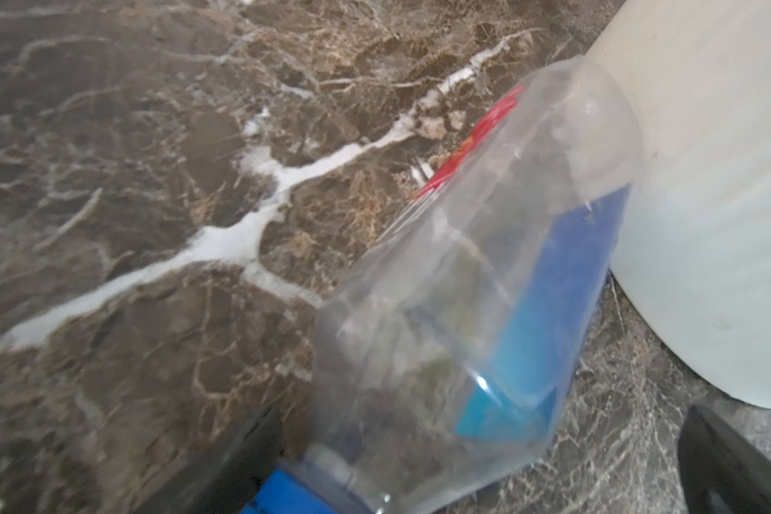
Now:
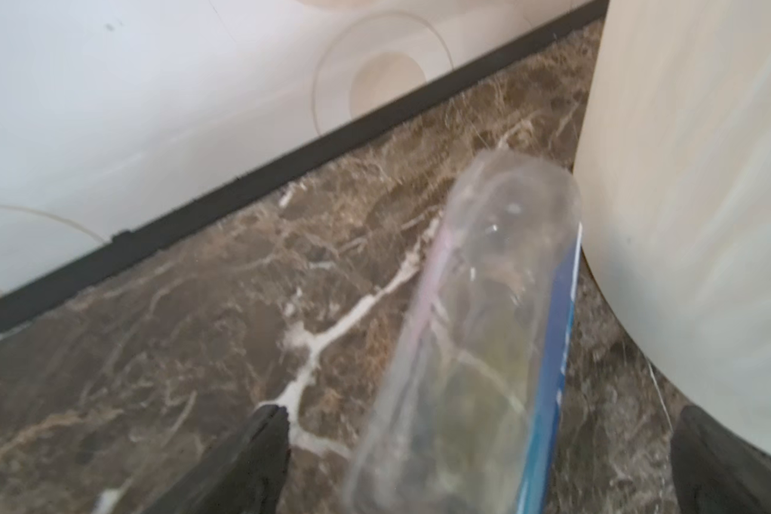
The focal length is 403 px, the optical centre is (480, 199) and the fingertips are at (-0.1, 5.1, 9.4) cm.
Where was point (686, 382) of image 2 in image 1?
[644, 297]
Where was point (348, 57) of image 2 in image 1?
out of view
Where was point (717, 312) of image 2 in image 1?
[736, 224]
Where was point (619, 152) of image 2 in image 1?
[666, 82]
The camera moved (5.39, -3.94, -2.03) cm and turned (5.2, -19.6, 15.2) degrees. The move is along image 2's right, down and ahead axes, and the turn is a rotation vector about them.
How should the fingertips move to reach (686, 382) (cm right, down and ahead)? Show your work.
Match in image 1: (644, 297)
Lens distortion: small
Without the rotation = (644, 297) rotated by (-5.2, 19.6, -15.2) degrees = (880, 285)
Parallax in x = 880 − 686 = 194 px
Pixels from centre = 880 − 480 = 400 px
Depth = (focal length × move right − pixels from centre × move ahead) ÷ parallax = (403 × 5.39 − 400 × (-2.03)) ÷ 194 = (2172.17 − (-812)) ÷ 194 = 2984.17 ÷ 194 = 15.4 cm
Right of the camera ≈ 7.9 cm
Down from the camera ≈ 6.6 cm
From the fingertips = (right, down, depth) − fingertips = (7.9, 6.6, 15.4) − (-0.1, 5.1, 9.4) = (8.0, 1.5, 6.0) cm
Is that point where the fingertips would close? no
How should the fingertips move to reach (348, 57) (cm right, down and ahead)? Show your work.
Match in image 1: out of view, so can't triangulate
Depth ≈ 24.0 cm
Right of the camera ≈ -7.9 cm
Down from the camera ≈ -8.0 cm
From the fingertips = (right, down, depth) − fingertips = (-7.9, -8.0, 24.0) − (-0.1, 5.1, 9.4) = (-7.8, -13.1, 14.6) cm
Is that point where the fingertips would close? no
